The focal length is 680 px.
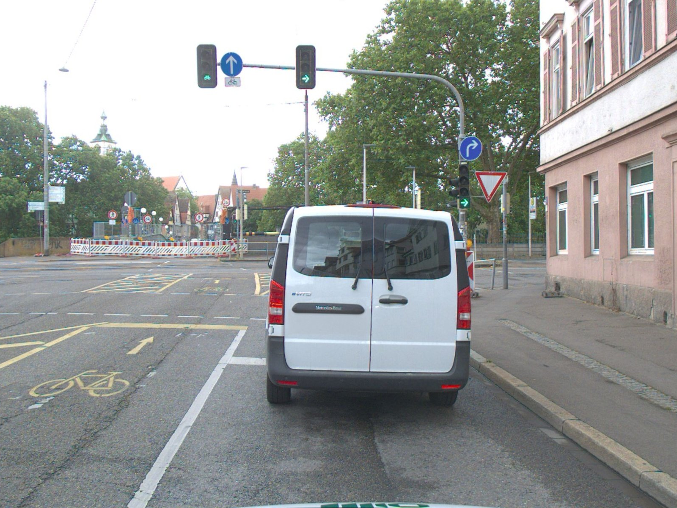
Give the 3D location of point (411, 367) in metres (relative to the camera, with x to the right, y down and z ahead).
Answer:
(0.62, 0.92, 5.85)

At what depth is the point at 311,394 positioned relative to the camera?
18.8ft

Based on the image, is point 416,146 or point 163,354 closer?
point 163,354

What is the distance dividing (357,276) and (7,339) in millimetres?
6821

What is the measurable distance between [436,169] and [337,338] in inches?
1731

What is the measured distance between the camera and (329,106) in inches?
1805

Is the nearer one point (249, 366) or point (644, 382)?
point (644, 382)

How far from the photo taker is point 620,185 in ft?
46.3

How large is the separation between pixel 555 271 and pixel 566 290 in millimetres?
1138

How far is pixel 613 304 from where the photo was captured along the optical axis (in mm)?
14492

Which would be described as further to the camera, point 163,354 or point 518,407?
point 163,354

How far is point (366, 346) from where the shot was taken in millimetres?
5806

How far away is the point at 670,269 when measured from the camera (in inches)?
468

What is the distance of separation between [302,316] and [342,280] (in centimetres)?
44

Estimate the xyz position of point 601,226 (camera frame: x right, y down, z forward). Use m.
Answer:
(5.85, -0.58, 15.17)

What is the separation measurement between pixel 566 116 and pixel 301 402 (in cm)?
1373

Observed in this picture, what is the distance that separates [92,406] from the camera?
253 inches

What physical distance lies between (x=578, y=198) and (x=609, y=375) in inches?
375

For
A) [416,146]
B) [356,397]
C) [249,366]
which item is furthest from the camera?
[416,146]

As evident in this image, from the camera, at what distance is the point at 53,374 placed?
780 centimetres

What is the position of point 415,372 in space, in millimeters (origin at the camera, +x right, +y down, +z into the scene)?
(659, 969, 5864)

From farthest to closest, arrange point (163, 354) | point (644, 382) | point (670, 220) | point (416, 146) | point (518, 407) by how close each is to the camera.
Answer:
1. point (416, 146)
2. point (670, 220)
3. point (163, 354)
4. point (644, 382)
5. point (518, 407)

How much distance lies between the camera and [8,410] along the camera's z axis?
622 cm
